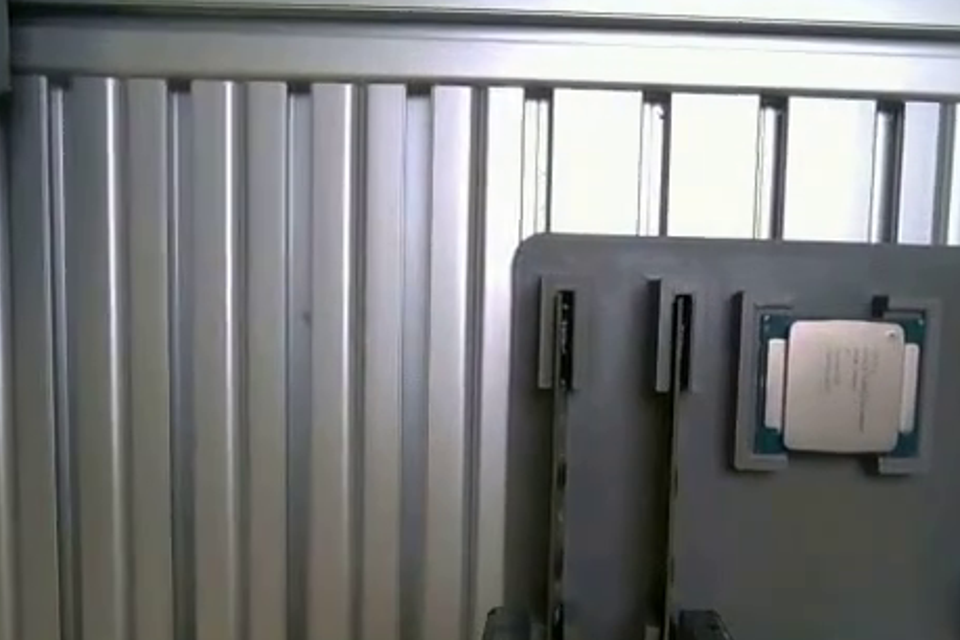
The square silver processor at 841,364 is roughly 3.8 centimetres across.
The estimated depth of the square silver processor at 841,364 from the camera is 26.1 centimetres.
